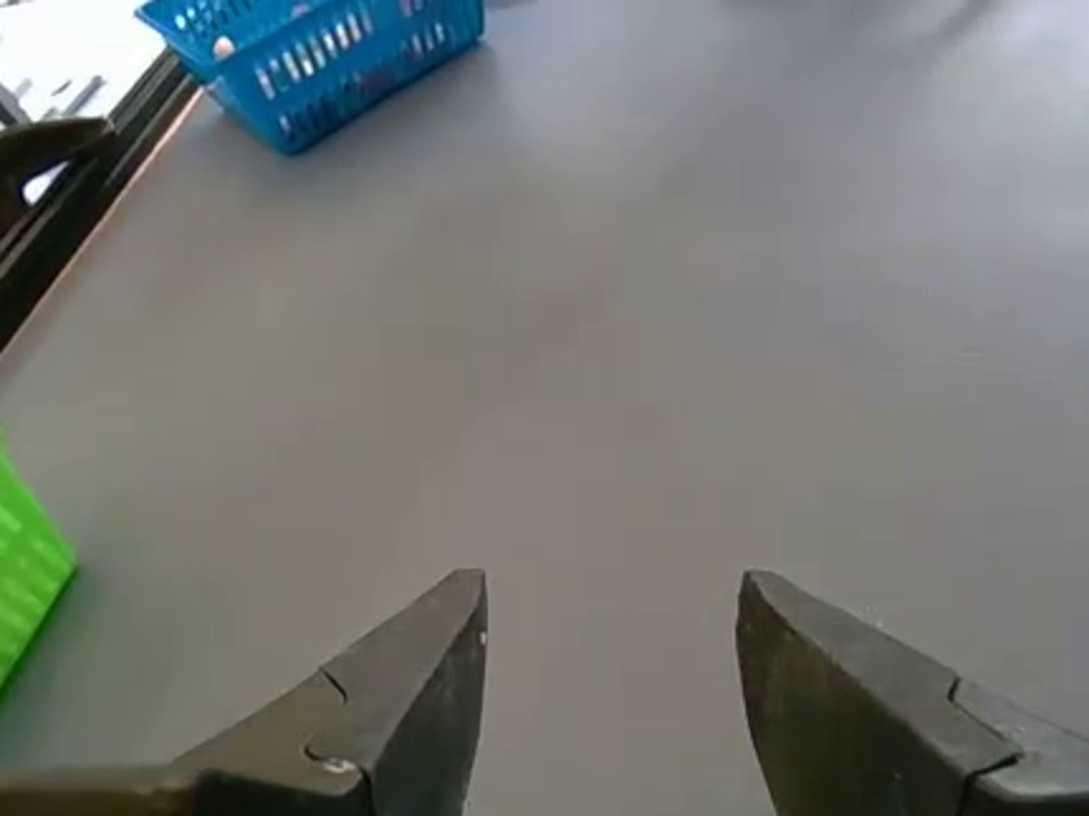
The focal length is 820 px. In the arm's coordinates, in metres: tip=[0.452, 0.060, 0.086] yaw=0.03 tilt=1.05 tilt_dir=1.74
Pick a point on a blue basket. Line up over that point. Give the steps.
Blue basket: pixel (327, 54)
Where the gripper would land: (697, 808)
Offset right in the picture ≈ -0.124 m
Offset up in the picture ≈ 0.329 m
Picture right, in the arm's axes = (cos(yaw), sin(yaw)) = (cos(0.03), sin(0.03)) = (1.000, 0.030)
Picture up, in the arm's axes = (-sin(yaw), cos(yaw)) = (-0.030, 1.000)
Move = offset right × picture right + offset up × picture up = -0.124 × (1.000, 0.030) + 0.329 × (-0.030, 1.000) = (-0.134, 0.325) m
Target = tip + move = (0.452, 0.060) + (-0.134, 0.325) = (0.318, 0.385) m
Distance to move = √((-0.134)² + 0.325²) = 0.352 m
Already lined up (within 0.02 m)? 0.352 ≥ 0.02, so no
